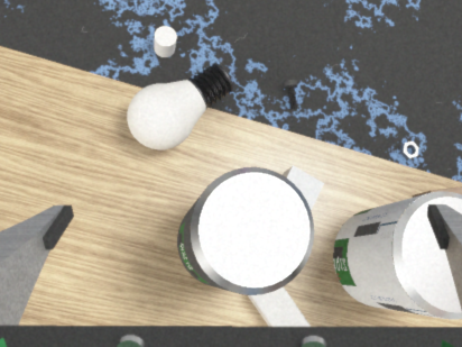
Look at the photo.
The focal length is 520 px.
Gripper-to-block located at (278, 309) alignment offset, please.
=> Right by 0.2 inches and down by 7.2 inches
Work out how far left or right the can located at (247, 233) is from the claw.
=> Left by 0.4 inches
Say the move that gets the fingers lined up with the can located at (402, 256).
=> Right by 3.0 inches and down by 4.1 inches
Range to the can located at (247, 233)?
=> Approx. 10.5 inches
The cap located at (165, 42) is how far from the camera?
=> Approx. 15.2 inches
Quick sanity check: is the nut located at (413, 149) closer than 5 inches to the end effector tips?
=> No
